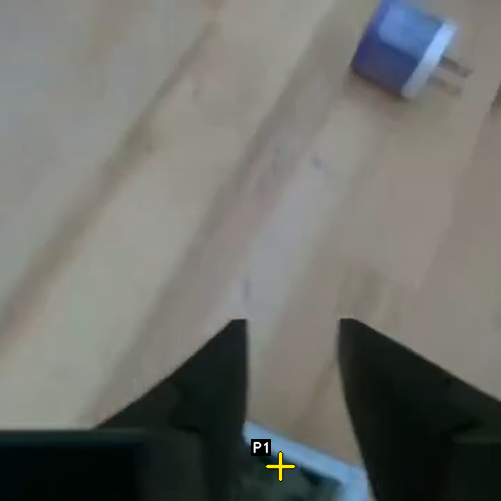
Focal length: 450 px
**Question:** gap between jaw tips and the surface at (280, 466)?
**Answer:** Around 64 mm

